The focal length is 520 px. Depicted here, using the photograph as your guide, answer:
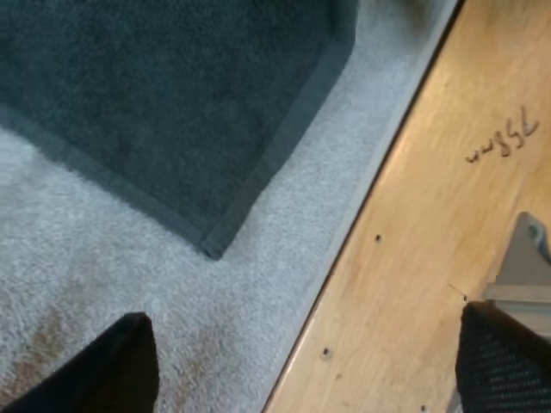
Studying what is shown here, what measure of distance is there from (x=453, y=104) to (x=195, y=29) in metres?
0.158

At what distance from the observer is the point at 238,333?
0.249m

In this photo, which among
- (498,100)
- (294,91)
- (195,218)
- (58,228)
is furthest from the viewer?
(498,100)

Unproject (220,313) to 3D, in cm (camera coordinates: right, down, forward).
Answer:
(-3.1, 4.6, 24.6)

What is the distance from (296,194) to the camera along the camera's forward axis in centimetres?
27.0

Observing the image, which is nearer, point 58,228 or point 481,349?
point 481,349

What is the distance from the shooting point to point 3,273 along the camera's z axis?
21.2 cm

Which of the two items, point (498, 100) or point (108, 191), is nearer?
point (108, 191)

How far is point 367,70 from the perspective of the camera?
0.296 m

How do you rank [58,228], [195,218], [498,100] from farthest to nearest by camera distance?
[498,100] → [195,218] → [58,228]

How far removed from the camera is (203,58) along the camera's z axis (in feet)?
0.844

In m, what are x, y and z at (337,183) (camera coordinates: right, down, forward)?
(0.028, -0.017, 0.280)

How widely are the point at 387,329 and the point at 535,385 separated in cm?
20.8

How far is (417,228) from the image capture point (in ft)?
0.973

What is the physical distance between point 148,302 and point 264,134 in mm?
99

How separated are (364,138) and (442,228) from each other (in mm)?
70

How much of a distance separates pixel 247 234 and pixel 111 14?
0.390 feet

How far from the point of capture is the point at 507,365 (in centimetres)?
8.1

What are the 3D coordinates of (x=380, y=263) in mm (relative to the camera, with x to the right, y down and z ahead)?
(51, 26, 284)

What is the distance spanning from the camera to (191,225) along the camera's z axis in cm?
24.5

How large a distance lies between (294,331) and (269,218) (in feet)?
0.190

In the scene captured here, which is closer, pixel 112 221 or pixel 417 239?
pixel 112 221

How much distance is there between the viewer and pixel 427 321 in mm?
291
